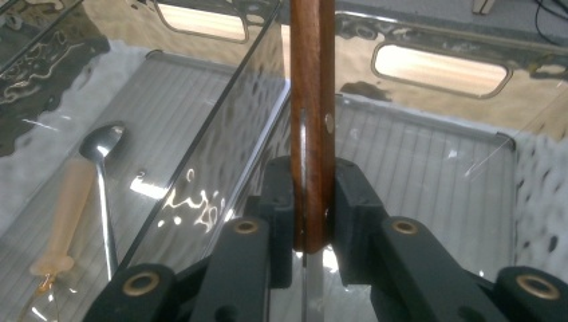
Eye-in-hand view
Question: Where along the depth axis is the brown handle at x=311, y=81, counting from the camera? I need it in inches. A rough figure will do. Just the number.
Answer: 3

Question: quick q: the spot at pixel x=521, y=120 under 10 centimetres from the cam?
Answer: no

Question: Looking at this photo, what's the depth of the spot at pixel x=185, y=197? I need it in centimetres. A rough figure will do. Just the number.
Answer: 15

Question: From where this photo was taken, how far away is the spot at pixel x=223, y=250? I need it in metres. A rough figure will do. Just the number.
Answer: 0.06

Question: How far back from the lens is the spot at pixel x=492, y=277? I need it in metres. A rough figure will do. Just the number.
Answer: 0.17

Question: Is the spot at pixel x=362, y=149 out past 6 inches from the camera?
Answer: yes

